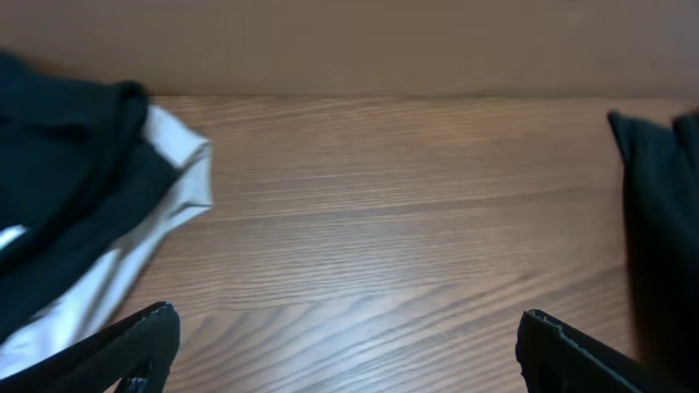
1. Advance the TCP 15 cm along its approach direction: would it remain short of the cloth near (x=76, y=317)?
no
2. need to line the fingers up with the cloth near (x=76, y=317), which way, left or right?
left
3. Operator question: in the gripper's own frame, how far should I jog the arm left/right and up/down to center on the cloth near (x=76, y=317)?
left 16.9 cm / down 9.1 cm
